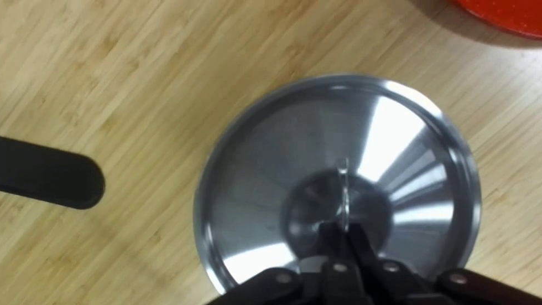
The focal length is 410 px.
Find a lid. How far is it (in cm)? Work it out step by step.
Pixel: (344, 130)
Endpoints: (197, 189), (476, 170)
Size in the image = sqrt((476 - 197)^2 + (189 - 170)^2) = 280 px
Physical size ≈ 11.7 cm
Depth = focal length * physical size / size in the image = 410 * 11.7 / 280 = 17.1 cm
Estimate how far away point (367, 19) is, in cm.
29.3
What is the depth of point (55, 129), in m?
0.338
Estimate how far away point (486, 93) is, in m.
0.296
